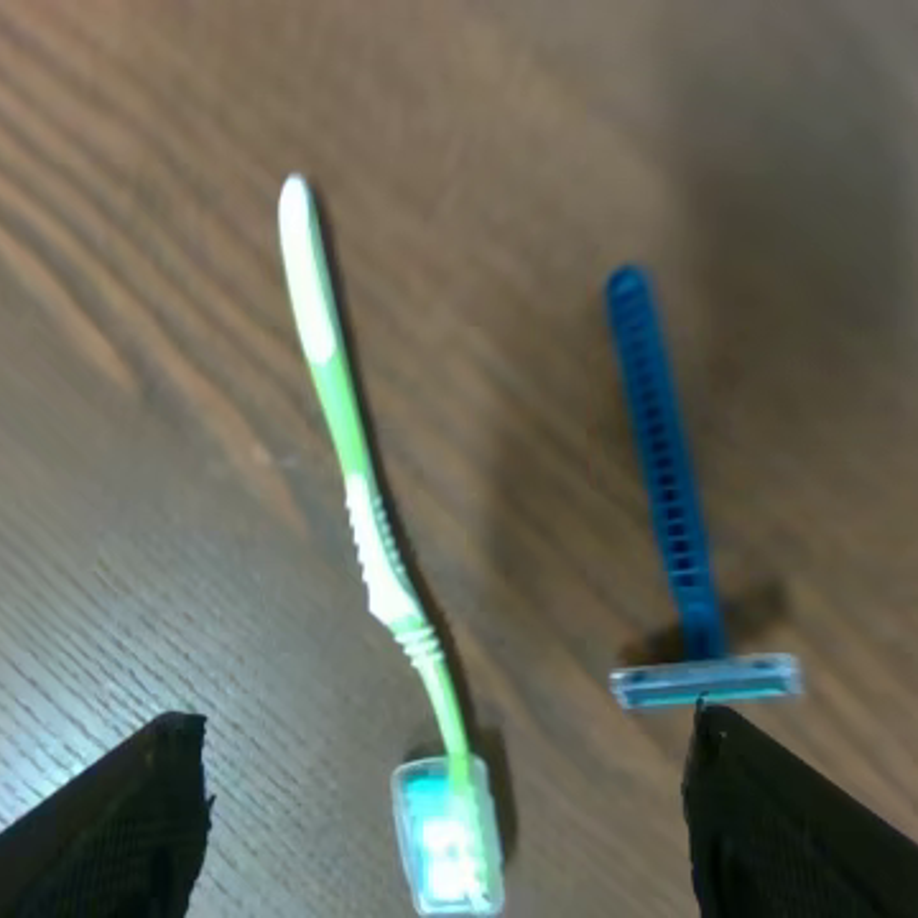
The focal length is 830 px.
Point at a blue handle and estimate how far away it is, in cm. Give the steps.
Position in the image: (636, 330)
Edges: (625, 269), (708, 658)
Span in pixels = √((708 - 625)² + (658 - 269)²) = 398 px
Actual span ≈ 10.5 cm
Depth = focal length × actual span / span in pixels = 830 × 10.5 / 398 = 21.9 cm
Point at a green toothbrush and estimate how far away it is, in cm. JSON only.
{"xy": [442, 789], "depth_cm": 20.3}
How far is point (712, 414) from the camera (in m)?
0.229
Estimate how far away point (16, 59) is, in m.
0.232
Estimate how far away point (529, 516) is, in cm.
22.3
